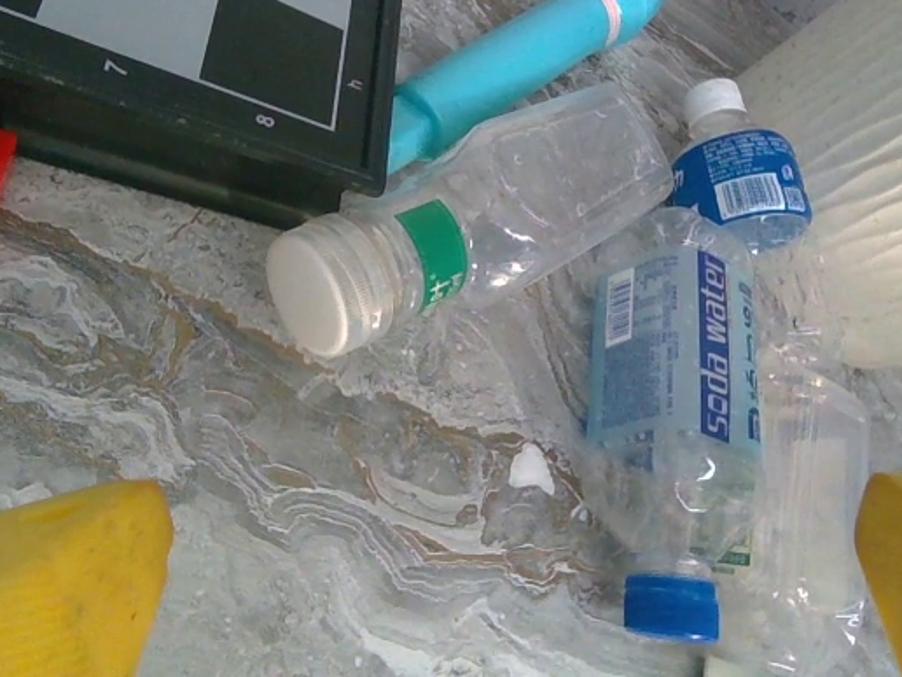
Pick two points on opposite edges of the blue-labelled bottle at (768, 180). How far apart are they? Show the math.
True size ≈ 7.1 cm
Endpoints: (691, 135), (810, 205)
Apparent size = √((810 - 691)² + (205 - 135)²) = 138 px
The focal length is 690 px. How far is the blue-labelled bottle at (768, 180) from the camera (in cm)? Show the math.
Distance from the camera = focal length · true size / apparent size = 690 · 7.1 / 138 = 35.5 cm
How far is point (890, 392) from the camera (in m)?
0.448
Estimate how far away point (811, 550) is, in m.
0.257
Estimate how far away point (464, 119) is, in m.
0.265
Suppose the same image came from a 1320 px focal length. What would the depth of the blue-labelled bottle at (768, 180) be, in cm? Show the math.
Distance from the camera = focal length · true size / apparent size = 1320 · 7.1 / 138 = 67.9 cm
